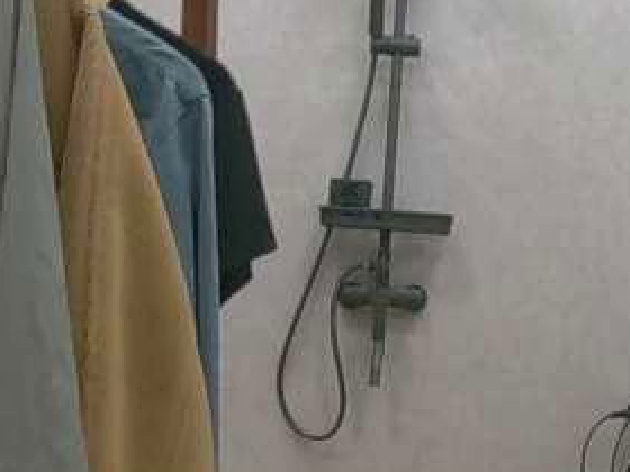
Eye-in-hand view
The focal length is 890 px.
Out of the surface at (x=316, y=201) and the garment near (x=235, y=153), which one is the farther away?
The surface at (x=316, y=201)

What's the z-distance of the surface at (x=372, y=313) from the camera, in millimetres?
1985 millimetres

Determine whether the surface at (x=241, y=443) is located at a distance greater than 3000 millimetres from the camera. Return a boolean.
False

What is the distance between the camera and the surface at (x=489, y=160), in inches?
77.9 inches

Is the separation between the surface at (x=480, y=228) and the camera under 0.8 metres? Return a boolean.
False

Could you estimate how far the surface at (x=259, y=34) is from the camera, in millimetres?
2039 millimetres

